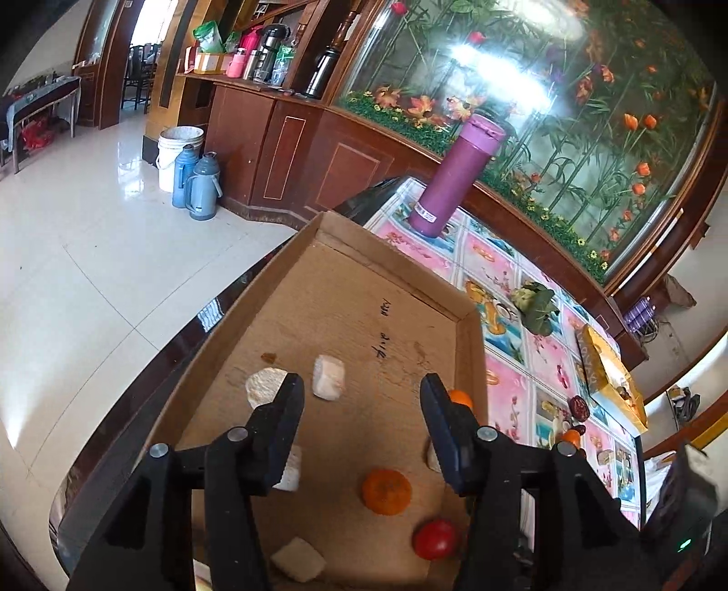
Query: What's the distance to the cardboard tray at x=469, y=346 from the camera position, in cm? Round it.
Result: 28 centimetres
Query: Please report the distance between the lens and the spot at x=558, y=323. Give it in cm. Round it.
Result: 48 centimetres
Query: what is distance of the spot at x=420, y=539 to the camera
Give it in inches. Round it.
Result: 5 inches
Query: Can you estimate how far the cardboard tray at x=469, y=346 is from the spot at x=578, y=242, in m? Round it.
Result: 1.39 metres
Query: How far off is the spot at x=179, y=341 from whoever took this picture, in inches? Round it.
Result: 7 inches
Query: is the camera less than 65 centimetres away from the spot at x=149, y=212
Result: no
